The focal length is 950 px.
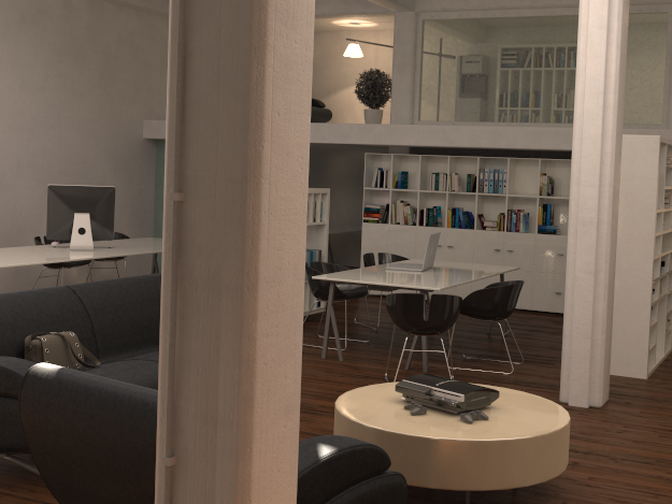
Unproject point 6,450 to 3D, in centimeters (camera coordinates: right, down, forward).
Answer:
(-216, 131, 644)

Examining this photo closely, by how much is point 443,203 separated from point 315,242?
10.7 ft

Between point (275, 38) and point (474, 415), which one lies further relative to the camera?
point (474, 415)

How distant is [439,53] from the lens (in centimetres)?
1649

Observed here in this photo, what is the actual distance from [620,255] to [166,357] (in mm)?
8016

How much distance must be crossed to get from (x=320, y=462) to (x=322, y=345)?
23.9ft

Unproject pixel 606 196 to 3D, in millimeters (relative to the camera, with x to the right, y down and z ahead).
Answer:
(2577, -531, 8949)

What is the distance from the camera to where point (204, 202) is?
11.1 feet

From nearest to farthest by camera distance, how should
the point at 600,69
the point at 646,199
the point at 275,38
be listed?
1. the point at 275,38
2. the point at 600,69
3. the point at 646,199

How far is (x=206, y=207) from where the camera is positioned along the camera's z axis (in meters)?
3.37

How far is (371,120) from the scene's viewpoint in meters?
17.6

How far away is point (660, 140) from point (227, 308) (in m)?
8.14

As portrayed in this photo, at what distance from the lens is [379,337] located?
41.2ft

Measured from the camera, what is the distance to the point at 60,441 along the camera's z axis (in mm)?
4746

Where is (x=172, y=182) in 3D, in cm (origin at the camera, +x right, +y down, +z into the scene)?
(-58, -25, 343)

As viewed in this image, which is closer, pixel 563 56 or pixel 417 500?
pixel 417 500

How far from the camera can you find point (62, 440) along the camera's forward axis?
4731 mm

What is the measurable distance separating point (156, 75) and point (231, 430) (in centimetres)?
1586

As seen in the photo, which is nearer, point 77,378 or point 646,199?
point 77,378

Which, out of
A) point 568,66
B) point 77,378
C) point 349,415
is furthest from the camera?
point 568,66

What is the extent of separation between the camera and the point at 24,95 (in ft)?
50.8

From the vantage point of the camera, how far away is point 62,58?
53.1ft

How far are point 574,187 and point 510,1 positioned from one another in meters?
7.53
